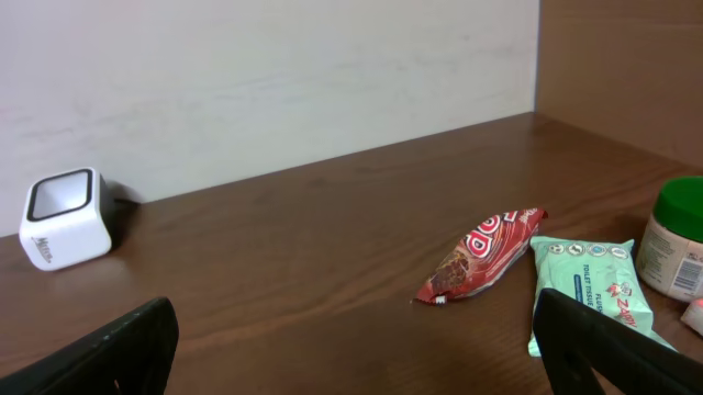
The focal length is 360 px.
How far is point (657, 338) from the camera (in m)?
0.253
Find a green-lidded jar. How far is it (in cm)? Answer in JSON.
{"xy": [676, 237], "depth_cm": 26.9}
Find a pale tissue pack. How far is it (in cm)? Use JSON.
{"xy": [589, 291], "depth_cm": 28.1}
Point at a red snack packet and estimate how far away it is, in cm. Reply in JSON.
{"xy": [482, 252], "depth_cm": 34.7}
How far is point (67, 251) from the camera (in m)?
0.432
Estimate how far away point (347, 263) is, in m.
0.384
